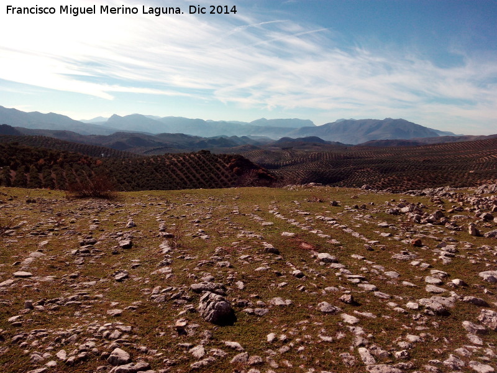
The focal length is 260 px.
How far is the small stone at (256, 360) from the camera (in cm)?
381.2
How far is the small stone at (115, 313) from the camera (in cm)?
489.1
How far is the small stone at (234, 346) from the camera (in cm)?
412.1
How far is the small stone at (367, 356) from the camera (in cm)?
385.7
